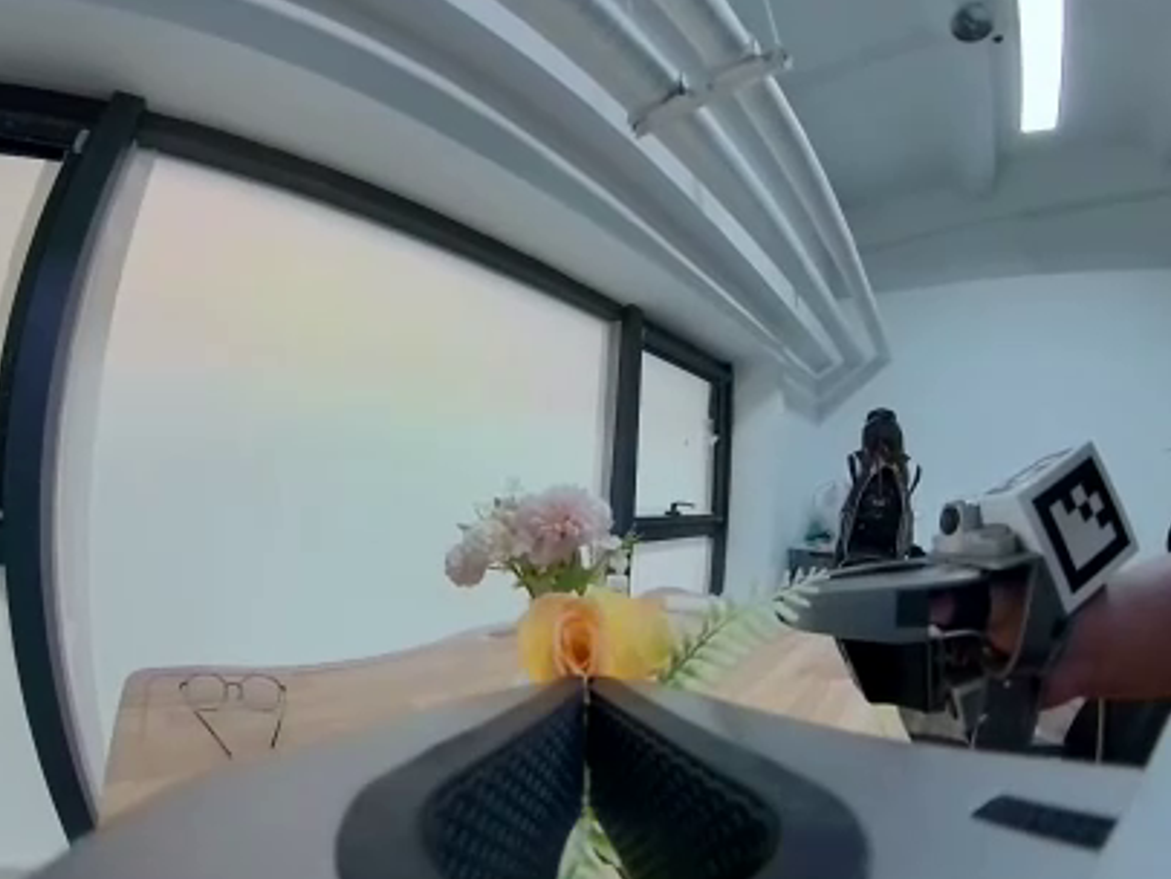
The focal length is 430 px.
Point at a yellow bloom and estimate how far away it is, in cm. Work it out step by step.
Pixel: (605, 631)
Edges: (518, 637), (671, 633)
Size in the image = √((671 - 518)² + (637 - 633)²) = 153 px
Actual size ≈ 4.7 cm
Distance from the camera = focal length × actual size / size in the image = 430 × 4.7 / 153 = 13.2 cm
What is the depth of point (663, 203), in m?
1.313
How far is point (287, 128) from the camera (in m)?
0.704
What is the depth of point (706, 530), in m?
2.168
